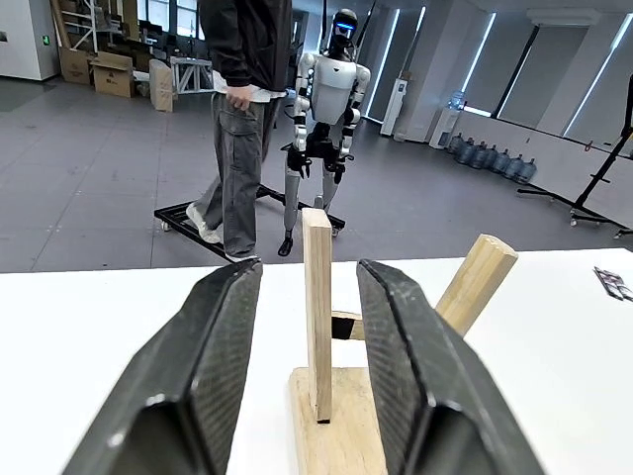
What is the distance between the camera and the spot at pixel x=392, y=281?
The spot at pixel x=392, y=281 sits about 7.6 centimetres away.

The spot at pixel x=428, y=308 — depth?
Roughly 6.8 centimetres from the viewpoint.

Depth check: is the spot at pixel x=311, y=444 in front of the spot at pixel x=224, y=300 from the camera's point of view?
Nope

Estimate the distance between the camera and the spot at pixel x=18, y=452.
25.3 centimetres or so.

